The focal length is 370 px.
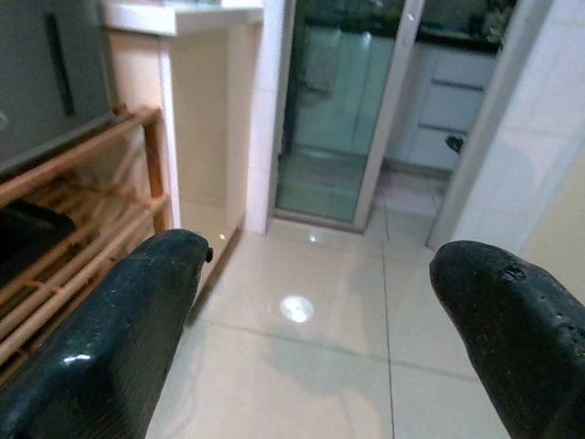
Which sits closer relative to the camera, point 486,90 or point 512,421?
point 512,421

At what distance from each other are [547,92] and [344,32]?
59.7 cm

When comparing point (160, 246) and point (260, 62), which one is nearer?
point (160, 246)

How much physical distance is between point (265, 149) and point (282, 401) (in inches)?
28.76

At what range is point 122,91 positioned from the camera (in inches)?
25.85

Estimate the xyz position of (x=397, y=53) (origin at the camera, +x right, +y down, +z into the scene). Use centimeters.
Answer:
(32.4, -49.6, 114.1)

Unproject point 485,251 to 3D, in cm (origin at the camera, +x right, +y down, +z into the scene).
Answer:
(4.5, 0.8, 8.6)

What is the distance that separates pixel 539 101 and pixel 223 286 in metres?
1.022

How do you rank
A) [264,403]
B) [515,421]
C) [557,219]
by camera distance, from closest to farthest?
[515,421] → [264,403] → [557,219]

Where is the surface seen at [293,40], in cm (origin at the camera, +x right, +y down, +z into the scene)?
(0.8, -55.3, 118.1)

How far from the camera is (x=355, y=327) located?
1.026 metres

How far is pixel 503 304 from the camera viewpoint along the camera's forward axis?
7.4 cm

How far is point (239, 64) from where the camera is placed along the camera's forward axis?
37.78 inches

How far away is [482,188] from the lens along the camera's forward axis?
3.717 feet

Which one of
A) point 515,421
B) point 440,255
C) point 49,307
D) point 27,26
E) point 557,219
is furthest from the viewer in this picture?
point 557,219

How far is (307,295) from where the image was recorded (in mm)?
1115

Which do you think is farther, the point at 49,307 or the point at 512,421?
the point at 49,307

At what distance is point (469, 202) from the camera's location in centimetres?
116.2

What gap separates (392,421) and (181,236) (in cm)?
90.7

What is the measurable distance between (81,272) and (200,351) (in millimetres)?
452

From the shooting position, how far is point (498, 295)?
75 millimetres

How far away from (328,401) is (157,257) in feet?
2.927

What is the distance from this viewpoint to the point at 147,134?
2.223ft
